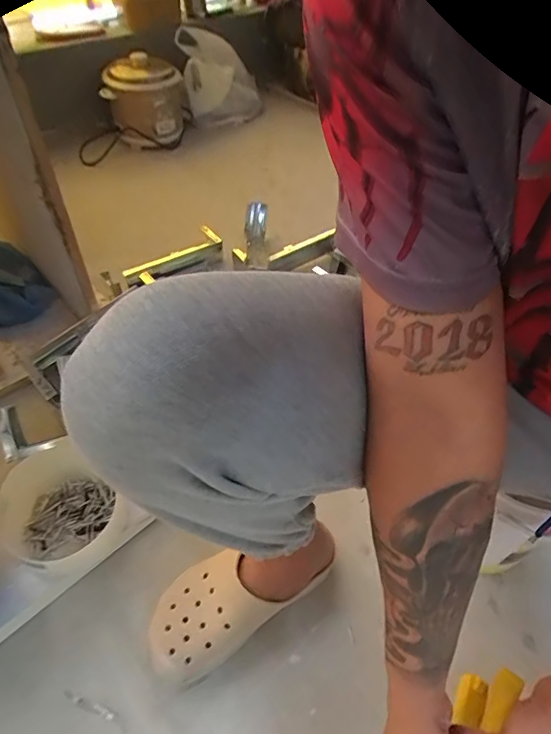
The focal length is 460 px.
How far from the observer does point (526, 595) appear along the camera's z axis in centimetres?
61.5

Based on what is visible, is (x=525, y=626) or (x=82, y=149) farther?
(x=82, y=149)

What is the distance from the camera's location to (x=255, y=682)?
0.55 meters

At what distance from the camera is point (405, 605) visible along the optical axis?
0.34m

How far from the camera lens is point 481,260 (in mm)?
241

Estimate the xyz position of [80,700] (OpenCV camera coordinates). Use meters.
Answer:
(-0.220, 0.377, 0.519)

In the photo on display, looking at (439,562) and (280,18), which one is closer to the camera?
(439,562)

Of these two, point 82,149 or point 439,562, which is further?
point 82,149

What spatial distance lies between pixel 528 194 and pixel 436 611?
28.5 centimetres

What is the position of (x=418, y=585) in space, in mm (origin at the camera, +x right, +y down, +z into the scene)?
(102, 157, 329)

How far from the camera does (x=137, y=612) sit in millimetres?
587

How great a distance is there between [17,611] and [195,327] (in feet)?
1.80

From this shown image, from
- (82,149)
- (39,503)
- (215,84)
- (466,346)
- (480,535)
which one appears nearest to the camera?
(466,346)

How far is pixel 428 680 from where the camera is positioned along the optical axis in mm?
361

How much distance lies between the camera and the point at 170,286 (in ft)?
0.82

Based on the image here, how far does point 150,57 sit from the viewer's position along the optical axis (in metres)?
1.26

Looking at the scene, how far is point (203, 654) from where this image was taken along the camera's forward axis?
0.52m

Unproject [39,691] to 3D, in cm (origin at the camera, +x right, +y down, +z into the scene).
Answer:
(-27.2, 37.3, 52.8)

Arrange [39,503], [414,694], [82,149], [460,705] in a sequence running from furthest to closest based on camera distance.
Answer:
[82,149] → [39,503] → [460,705] → [414,694]

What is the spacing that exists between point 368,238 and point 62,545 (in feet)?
1.89

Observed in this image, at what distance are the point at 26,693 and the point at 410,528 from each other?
1.676ft

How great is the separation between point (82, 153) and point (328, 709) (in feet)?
4.10

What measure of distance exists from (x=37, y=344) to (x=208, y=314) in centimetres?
72.1
